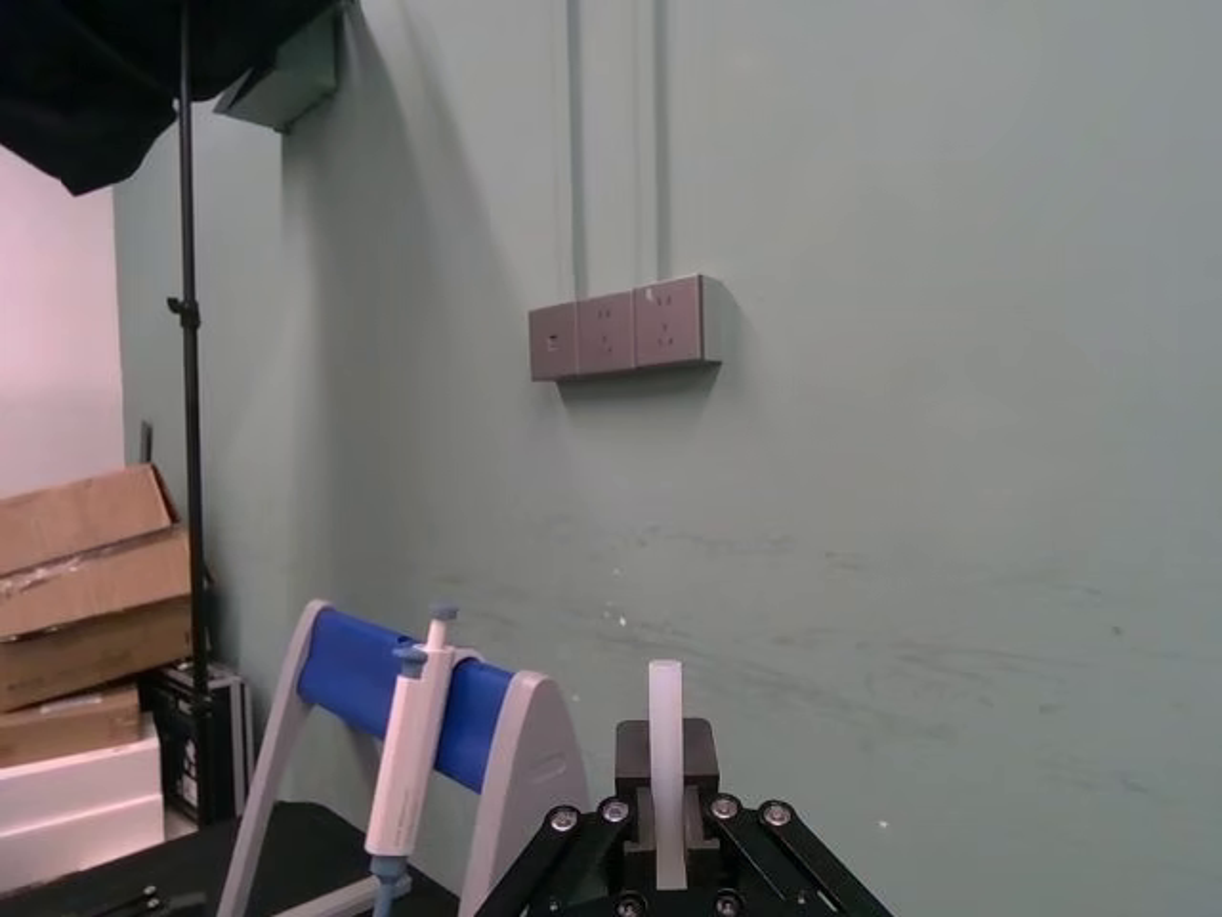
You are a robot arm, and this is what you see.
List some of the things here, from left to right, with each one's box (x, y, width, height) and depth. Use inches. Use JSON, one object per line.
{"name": "black cloth", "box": [0, 0, 334, 195], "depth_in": 39.5}
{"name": "cardboard box", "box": [0, 686, 139, 82], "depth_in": 59.9}
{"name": "white box", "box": [0, 716, 160, 119], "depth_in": 56.2}
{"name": "white box", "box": [0, 793, 164, 99], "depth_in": 55.5}
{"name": "cardboard box", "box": [0, 466, 191, 247], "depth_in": 61.6}
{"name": "black cloth", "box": [0, 802, 458, 115], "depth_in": 28.9}
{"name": "wall power socket", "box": [529, 275, 202, 107], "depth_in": 30.1}

